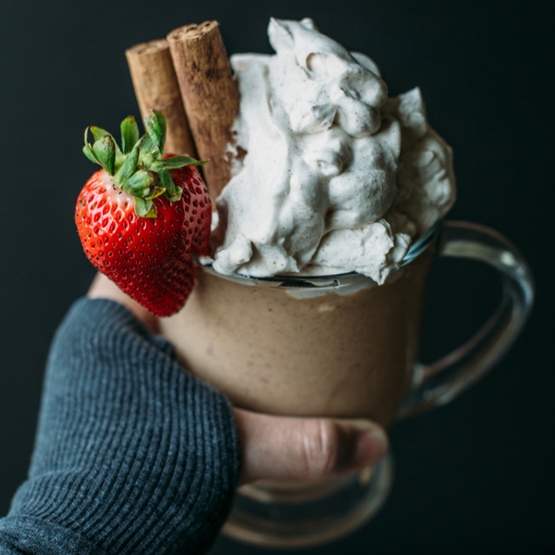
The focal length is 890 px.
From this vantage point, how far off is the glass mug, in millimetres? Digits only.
309
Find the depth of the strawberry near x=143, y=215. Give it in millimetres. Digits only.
259
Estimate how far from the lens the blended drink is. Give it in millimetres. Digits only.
271
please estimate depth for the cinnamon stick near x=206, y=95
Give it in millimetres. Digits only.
289
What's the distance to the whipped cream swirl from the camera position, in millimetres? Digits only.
268
